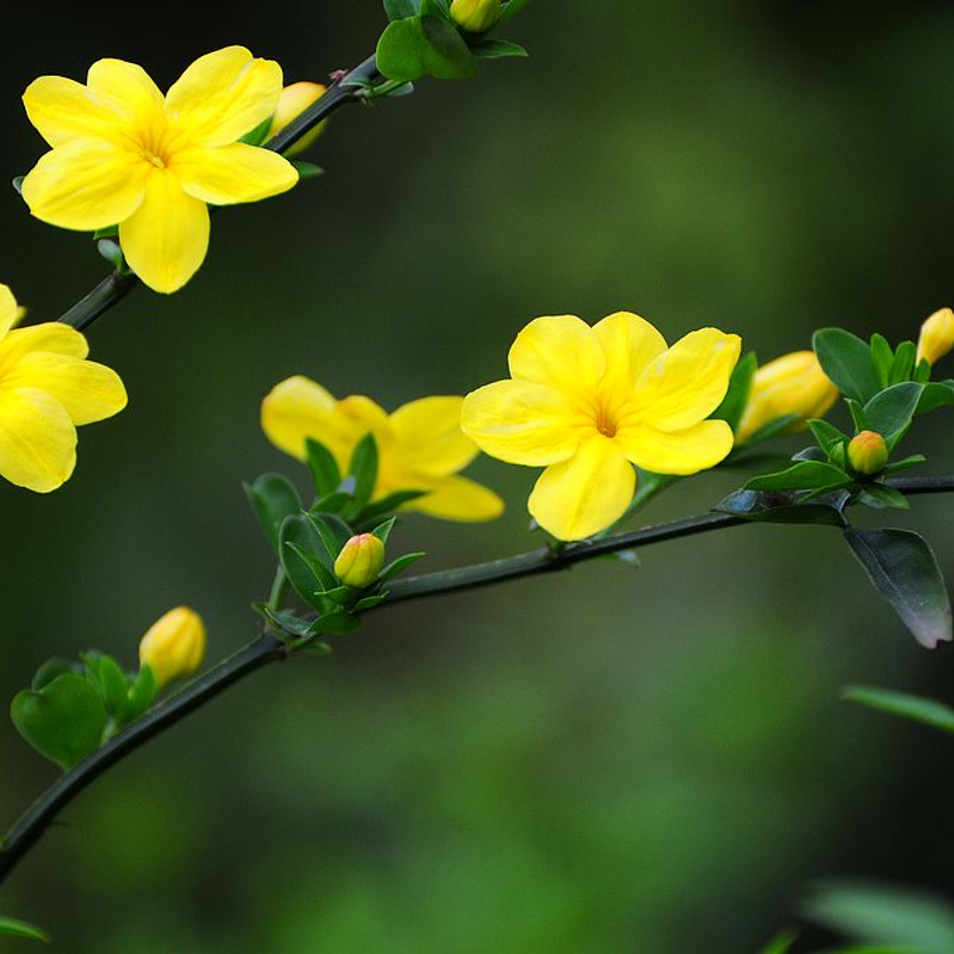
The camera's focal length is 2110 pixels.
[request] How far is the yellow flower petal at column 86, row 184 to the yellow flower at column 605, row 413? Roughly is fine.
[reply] A straight line from the yellow flower petal at column 86, row 184 to the yellow flower at column 605, row 413 would be 8 centimetres long.
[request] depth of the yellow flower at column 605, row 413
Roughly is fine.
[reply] In camera coordinates, the yellow flower at column 605, row 413 has a depth of 30 centimetres.
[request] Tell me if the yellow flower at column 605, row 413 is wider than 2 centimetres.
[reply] yes
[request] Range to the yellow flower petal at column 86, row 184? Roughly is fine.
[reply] The camera is separated from the yellow flower petal at column 86, row 184 by 29 centimetres.
